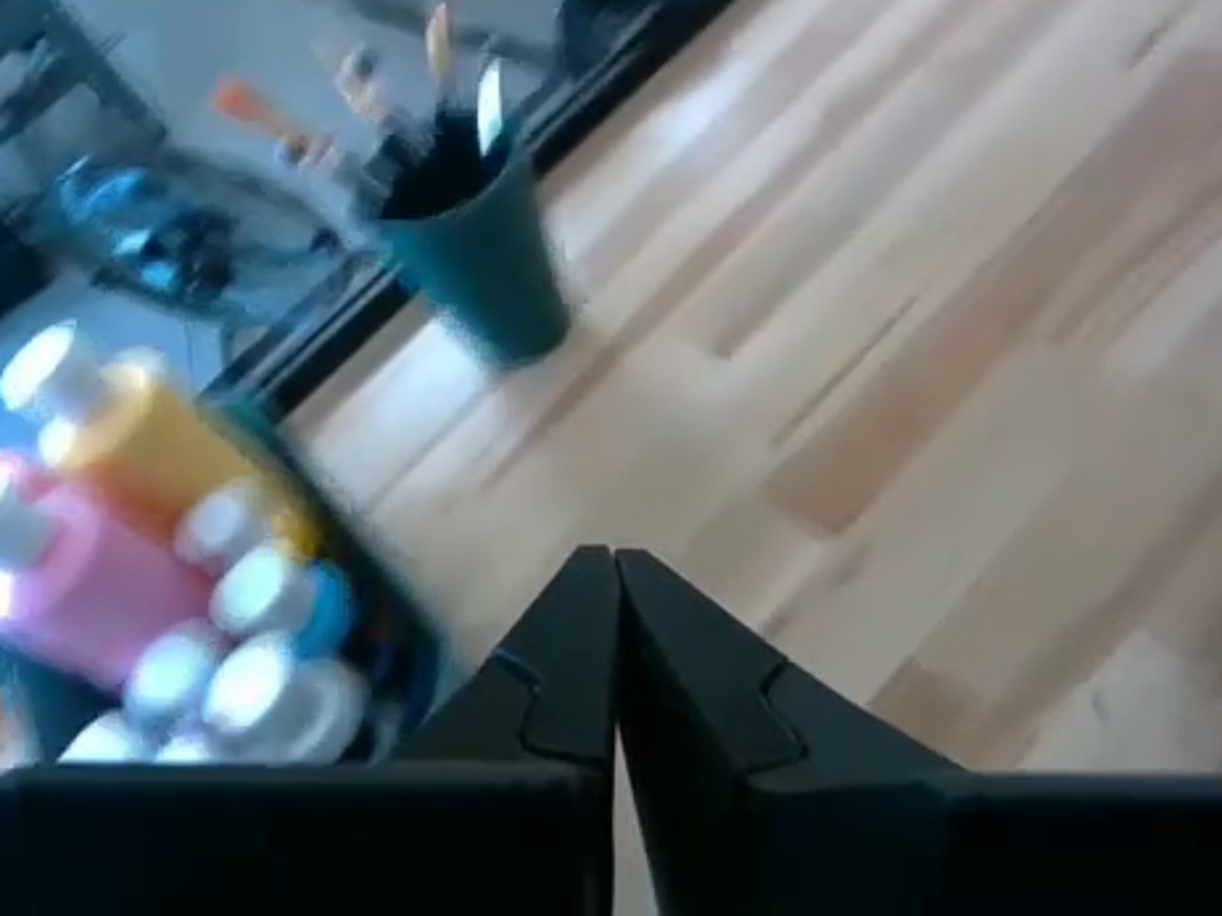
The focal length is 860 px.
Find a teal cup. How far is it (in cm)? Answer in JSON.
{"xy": [463, 233], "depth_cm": 34.6}
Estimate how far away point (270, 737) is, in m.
0.253
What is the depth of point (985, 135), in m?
0.399
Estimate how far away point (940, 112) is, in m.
0.417
